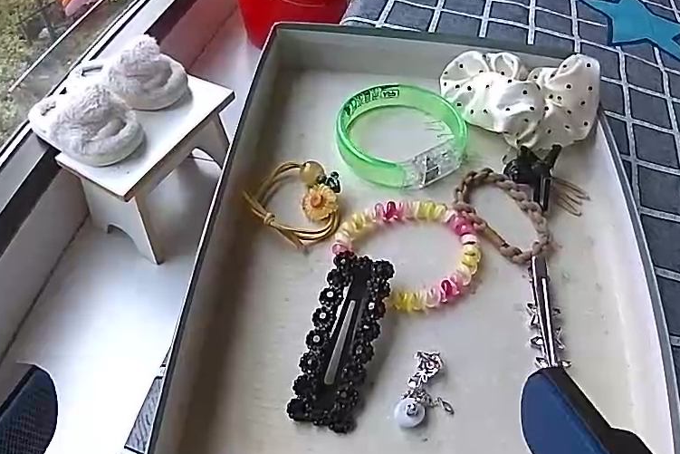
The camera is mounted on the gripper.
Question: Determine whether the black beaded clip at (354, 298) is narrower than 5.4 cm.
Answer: Yes.

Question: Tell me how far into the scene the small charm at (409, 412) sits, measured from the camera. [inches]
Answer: 8.4 in.

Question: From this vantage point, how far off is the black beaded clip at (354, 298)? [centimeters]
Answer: 24.3 cm.

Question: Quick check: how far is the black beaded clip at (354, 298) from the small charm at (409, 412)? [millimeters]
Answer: 56 mm.

